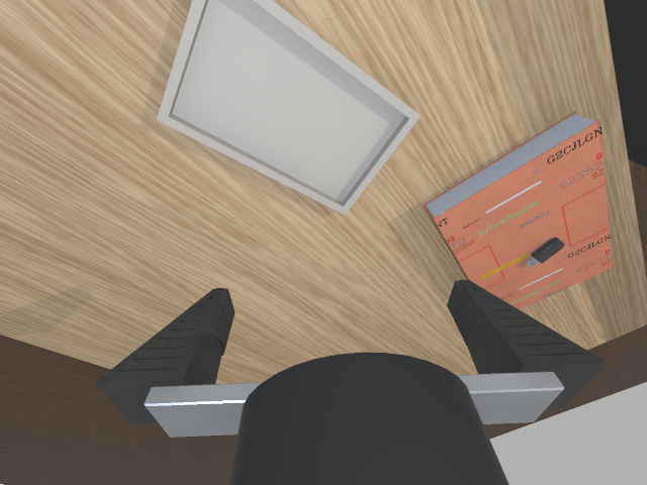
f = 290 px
Which way to the plug from the tool tip, left or right?
(A) left (B) right
B
What is the distance between the camera and the tray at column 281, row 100?
(A) 16 centimetres (B) 25 centimetres
B
Robot hand: nearer to point column 65, row 166 or to point column 150, row 184?
(A) point column 150, row 184 (B) point column 65, row 166
A
With respect to the TCP, which is closer, the book or point column 486, row 67?
(A) point column 486, row 67 (B) the book
A
Tell me the sideways offset of the tray relative to the end effector.
(A) left by 4 centimetres (B) right by 4 centimetres
A
Along the gripper's forward direction, how far do the fingertips have left to the plug?
(A) 10 centimetres (B) 17 centimetres
B
